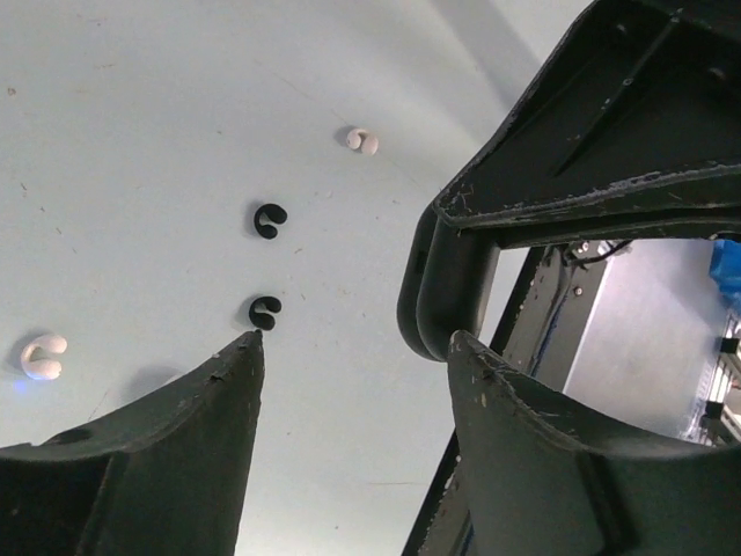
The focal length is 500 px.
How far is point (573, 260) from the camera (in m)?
0.61
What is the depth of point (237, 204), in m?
0.38
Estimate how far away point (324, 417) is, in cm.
41.9
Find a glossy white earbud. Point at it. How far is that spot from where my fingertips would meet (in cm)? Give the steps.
Where the fingertips would meet: at (353, 342), depth ≈ 14.9 cm
Glossy white earbud: at (43, 370), depth ≈ 29.9 cm
Forward = object depth − fingertip depth = 29.9 − 14.9 = 15.0 cm
Right of the fingertips ≈ -19.0 cm
Down from the fingertips ≈ 3.6 cm
Total distance = √(forward² + right² + down²) = √(15.0² + (-19.0)² + 3.6²) = 24.5 cm
